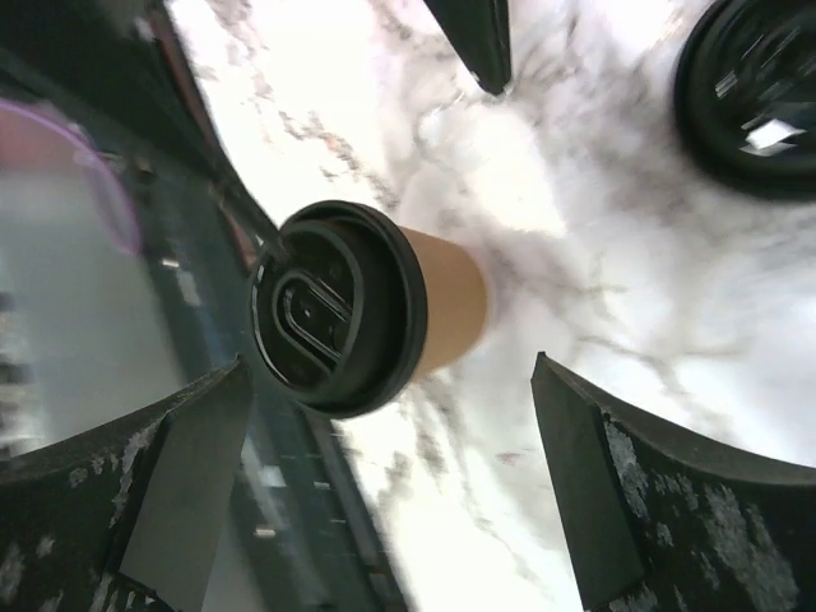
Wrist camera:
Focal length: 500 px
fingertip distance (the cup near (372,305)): 3.4 cm.
